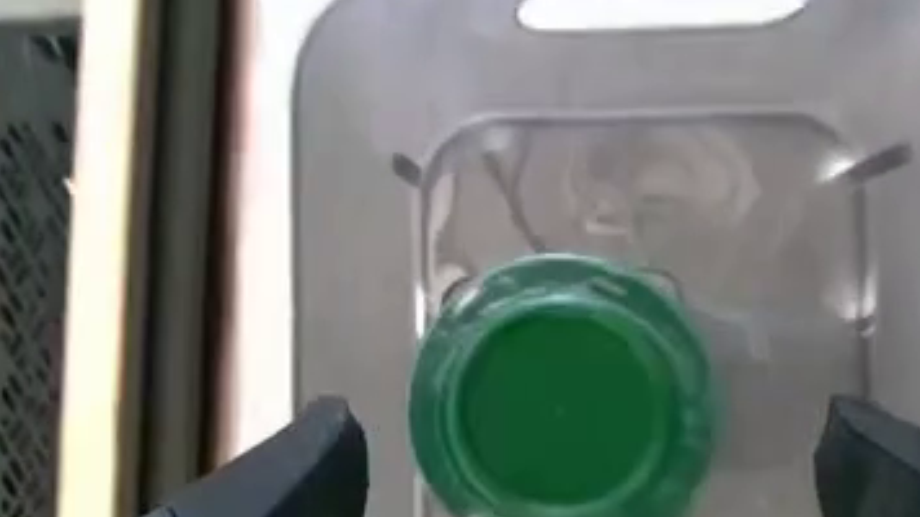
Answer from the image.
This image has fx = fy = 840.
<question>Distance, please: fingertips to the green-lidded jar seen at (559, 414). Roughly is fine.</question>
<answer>about 0.01 m</answer>
